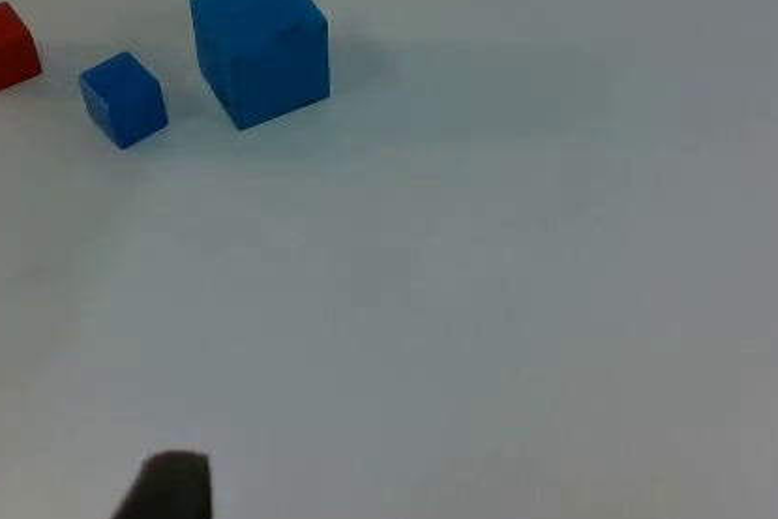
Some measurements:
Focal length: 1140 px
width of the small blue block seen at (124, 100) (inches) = 1.5
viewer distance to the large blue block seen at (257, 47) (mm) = 513
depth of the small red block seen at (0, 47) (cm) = 55.9
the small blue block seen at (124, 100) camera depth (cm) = 52.7
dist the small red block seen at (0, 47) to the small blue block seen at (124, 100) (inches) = 3.0
